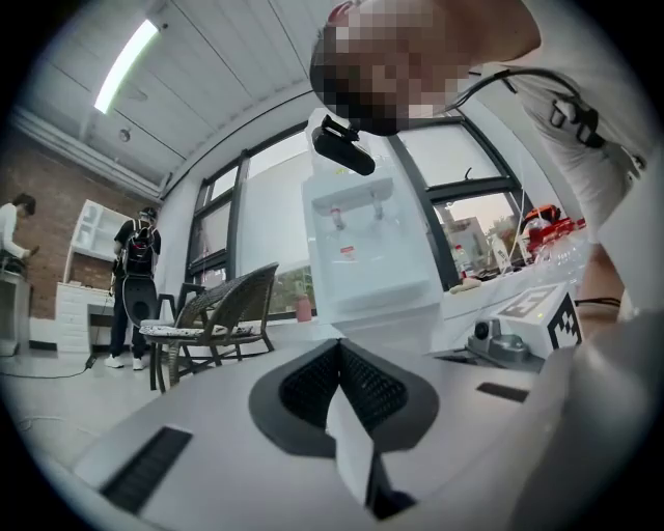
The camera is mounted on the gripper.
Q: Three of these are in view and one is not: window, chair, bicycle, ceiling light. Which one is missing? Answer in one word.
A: Bicycle
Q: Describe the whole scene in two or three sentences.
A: A fisheye view shows a bright indoor room with dark-framed windows, a woven chair and a white appliance with taps. A person with a device strapped to the head leans in from the upper right, and two other people stand at the far left. Dark gripper jaws are in the foreground.
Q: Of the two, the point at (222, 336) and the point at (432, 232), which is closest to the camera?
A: The point at (222, 336).
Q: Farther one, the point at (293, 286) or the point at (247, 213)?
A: The point at (247, 213).
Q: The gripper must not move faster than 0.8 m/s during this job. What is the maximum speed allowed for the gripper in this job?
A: The gripper may move at no more than 0.8 m/s.
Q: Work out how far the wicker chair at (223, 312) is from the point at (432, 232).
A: 42.4 in.
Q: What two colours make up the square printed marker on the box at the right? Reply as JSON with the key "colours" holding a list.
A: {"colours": ["black", "white"]}
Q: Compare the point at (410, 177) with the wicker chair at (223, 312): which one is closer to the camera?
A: The wicker chair at (223, 312).
